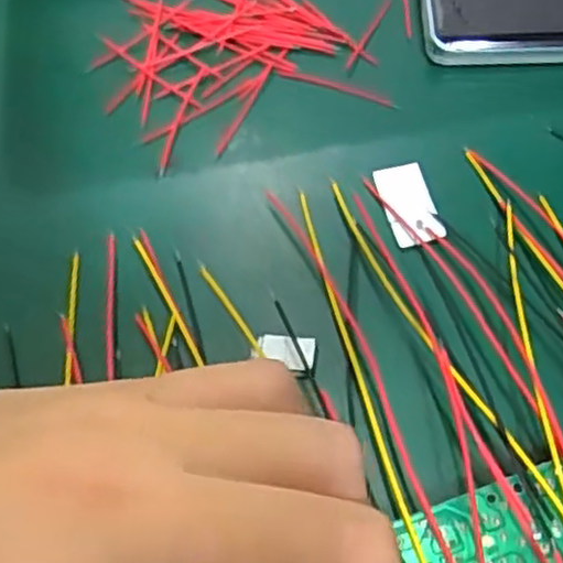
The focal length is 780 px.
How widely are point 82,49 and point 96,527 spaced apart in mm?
211

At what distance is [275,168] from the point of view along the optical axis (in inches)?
10.18

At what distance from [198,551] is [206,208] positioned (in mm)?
140

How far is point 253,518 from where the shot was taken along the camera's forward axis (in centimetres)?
13.3

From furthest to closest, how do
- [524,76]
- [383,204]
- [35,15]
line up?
[35,15]
[524,76]
[383,204]

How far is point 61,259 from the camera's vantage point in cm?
24.9

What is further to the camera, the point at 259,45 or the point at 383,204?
the point at 259,45

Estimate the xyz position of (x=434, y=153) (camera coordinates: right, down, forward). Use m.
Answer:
(0.051, -0.043, 0.255)

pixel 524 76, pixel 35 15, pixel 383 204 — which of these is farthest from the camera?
pixel 35 15

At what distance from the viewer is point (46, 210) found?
25.9 centimetres

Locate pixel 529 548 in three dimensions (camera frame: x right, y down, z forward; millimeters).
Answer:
(57, 61, 178)

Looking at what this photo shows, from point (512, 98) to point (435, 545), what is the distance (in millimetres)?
157

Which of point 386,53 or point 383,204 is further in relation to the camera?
point 386,53

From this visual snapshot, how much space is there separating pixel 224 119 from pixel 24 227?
0.236 feet

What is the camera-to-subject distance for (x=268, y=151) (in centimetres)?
26.2

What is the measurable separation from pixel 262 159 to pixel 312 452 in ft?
0.45

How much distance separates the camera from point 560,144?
0.25 meters

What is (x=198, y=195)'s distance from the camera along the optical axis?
25.7 cm

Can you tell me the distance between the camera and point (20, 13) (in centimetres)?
30.9

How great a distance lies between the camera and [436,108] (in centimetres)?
26.7

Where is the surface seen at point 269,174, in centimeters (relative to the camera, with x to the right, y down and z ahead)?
(-0.3, -3.5, 25.7)

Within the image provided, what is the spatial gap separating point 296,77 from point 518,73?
0.08m
